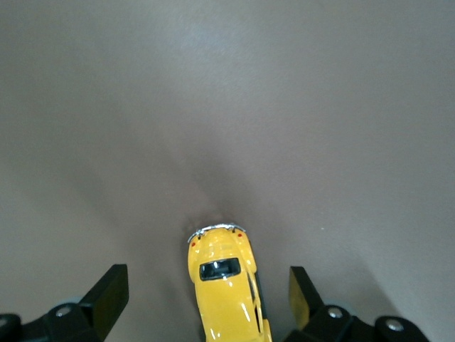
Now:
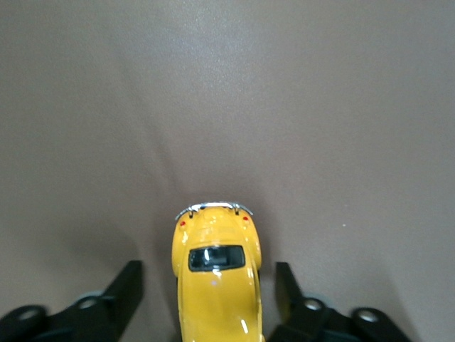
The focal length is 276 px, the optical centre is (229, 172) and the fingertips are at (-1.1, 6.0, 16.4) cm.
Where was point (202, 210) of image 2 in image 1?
[206, 232]
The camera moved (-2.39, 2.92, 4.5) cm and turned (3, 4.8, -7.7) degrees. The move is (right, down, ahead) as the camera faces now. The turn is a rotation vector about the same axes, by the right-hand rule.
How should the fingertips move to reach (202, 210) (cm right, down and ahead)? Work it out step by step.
Match in image 1: (206, 232)
Lens distortion: small
Corrected for the turn = (206, 232) rotated by (-3, -4.8, 7.7) degrees = (173, 243)
Shift in y = 243 - 210 = 33 px
Pixels from centre = 243 - 172 = 71 px
Depth = (focal length * move down - pixels from centre * move ahead) / shift = (276 * 2.92 - 71 * 4.5) / 33 = (805.92 - 319.5) / 33 = 486.42 / 33 = 14.7 cm
Right of the camera = (x - centre x) * depth / focal length = (202 - 229) * 14.7 / 276 = -1.4 cm
Down from the camera = (y - centre y) * depth / focal length = (210 - 172) * 14.7 / 276 = 2.0 cm
From the fingertips = (right, down, depth) - fingertips = (-1.4, 2.0, 14.7) - (-1.1, 6.0, 16.4) = (-0.3, -4.0, -1.7) cm
Between the fingers? no
